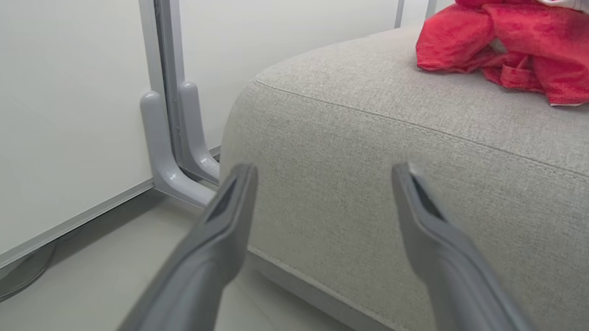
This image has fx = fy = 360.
### What's the distance from my viewpoint to pixel <35, 79>?
1. 315 millimeters
2. 203 millimeters
3. 488 millimeters
3.

### Pixel <292, 291> and pixel <173, 23>: which is further from the camera?
1. pixel <292, 291>
2. pixel <173, 23>
2.

### Need to know the nearer one: pixel <324, 13> or pixel <114, 203>.
1. pixel <114, 203>
2. pixel <324, 13>
1.

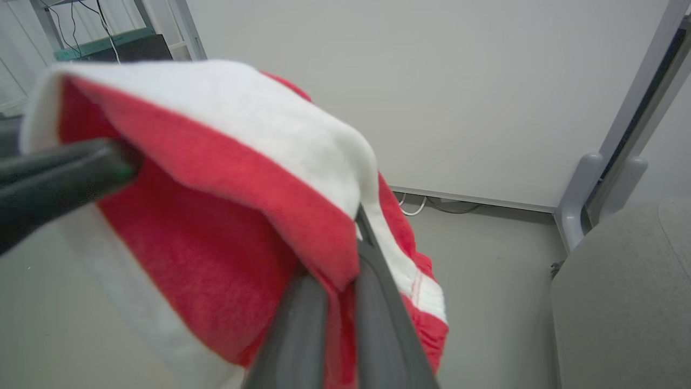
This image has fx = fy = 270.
### What's the distance from my viewpoint to pixel <611, 199>?
1. 1842 millimeters
2. 571 millimeters
3. 1026 millimeters
4. 318 millimeters
2.

### Pixel <127, 41> and pixel <614, 153>: which is further from the camera?
1. pixel <614, 153>
2. pixel <127, 41>
2.

### Need to know the nearer one: pixel <121, 51> or pixel <394, 61>.
1. pixel <394, 61>
2. pixel <121, 51>
1.

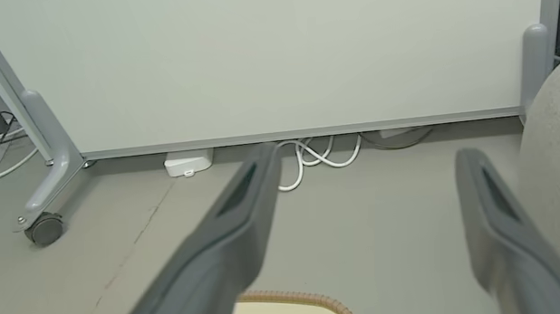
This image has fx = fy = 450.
### What's the distance from my viewpoint to pixel <447, 309>?
1. 591 millimeters
2. 296 millimeters
1.

### Pixel <188, 273> and pixel <355, 210>: which is further from the camera?
1. pixel <188, 273>
2. pixel <355, 210>
2.

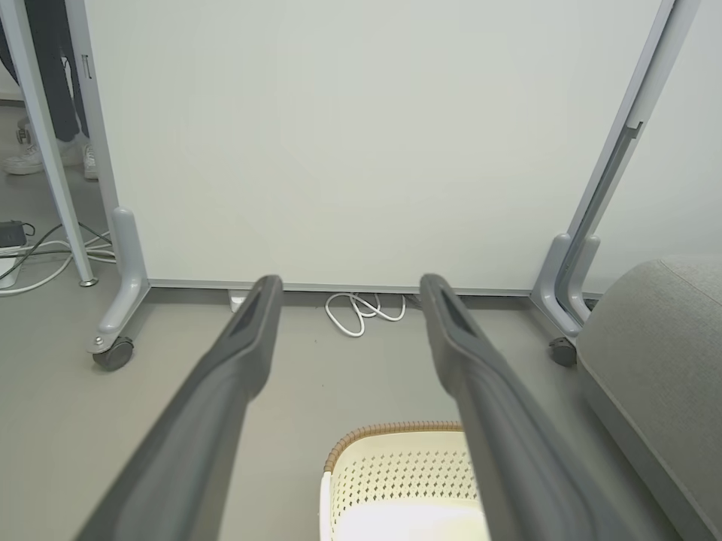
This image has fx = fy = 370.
### What's the distance from my viewpoint to pixel <539, 206>?
1. 414 millimeters
2. 806 millimeters
2.

### Pixel <642, 432> and pixel <558, 118>: which is further from the camera?
1. pixel <642, 432>
2. pixel <558, 118>
2.

